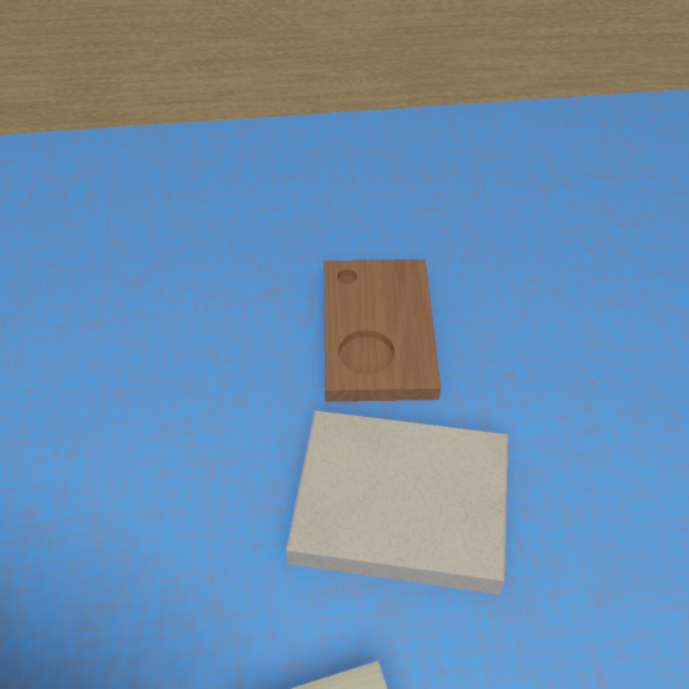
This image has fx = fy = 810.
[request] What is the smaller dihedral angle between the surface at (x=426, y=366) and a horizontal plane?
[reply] Approx. 0°
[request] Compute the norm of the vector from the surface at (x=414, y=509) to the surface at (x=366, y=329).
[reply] Approx. 3.4 inches
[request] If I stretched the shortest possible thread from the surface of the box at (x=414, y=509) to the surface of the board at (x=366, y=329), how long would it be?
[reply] Approx. 0.5 inches
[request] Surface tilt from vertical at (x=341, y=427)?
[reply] Approx. 90°
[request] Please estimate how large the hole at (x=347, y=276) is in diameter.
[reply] Approx. 0.3 inches
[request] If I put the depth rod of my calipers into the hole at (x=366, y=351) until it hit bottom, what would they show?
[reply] Approx. 0.2 inches
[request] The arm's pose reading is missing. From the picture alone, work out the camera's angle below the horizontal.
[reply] Approx. 51°
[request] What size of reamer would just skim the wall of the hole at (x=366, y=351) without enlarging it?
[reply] Approx. 0.9 inches
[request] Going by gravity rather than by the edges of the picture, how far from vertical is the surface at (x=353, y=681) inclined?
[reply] Approx. 90°
